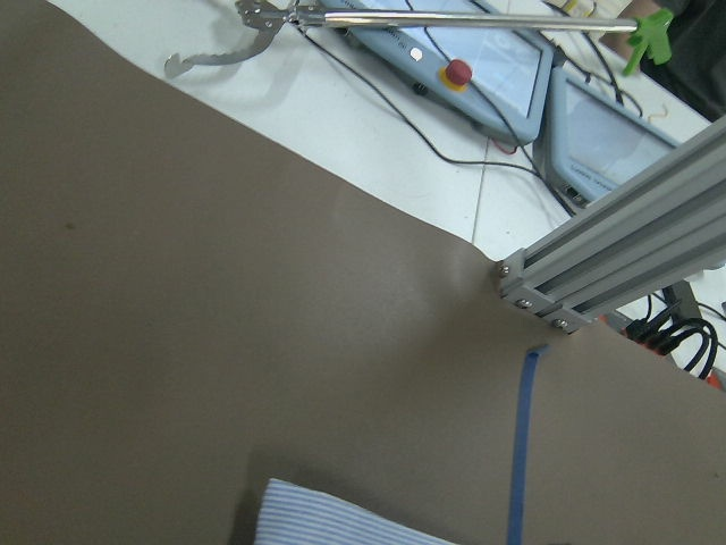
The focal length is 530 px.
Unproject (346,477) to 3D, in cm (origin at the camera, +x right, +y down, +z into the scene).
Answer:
(-0.8, 10.1, 26.4)

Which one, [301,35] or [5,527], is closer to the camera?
[5,527]

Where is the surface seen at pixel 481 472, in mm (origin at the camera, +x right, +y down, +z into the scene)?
(67, 112, 301)

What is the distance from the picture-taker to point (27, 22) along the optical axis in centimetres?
29.2

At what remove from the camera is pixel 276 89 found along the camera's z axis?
0.50 meters

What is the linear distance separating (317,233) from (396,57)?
12.74 inches

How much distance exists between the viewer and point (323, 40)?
56.7cm

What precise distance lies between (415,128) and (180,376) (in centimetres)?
40.9

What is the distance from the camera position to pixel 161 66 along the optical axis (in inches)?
17.79

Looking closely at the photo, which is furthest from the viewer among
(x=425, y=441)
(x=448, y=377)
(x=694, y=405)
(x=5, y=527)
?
(x=694, y=405)

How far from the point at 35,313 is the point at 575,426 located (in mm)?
319

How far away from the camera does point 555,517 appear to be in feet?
1.02

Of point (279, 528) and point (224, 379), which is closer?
point (279, 528)

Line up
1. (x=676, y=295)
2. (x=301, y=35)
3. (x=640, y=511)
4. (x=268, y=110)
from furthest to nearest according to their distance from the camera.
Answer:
1. (x=676, y=295)
2. (x=301, y=35)
3. (x=268, y=110)
4. (x=640, y=511)

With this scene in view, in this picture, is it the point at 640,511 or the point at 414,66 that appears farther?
the point at 414,66

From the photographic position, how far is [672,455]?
1.248 feet

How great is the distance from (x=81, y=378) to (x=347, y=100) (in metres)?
0.40

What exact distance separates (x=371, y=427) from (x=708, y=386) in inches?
12.69

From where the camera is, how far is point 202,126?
0.32 metres

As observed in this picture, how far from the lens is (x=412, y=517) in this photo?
27.2 cm

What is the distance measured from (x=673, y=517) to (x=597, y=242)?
205mm

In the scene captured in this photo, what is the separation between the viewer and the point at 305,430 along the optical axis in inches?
10.41

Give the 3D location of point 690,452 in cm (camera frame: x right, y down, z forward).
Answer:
(24.3, 13.2, 39.1)
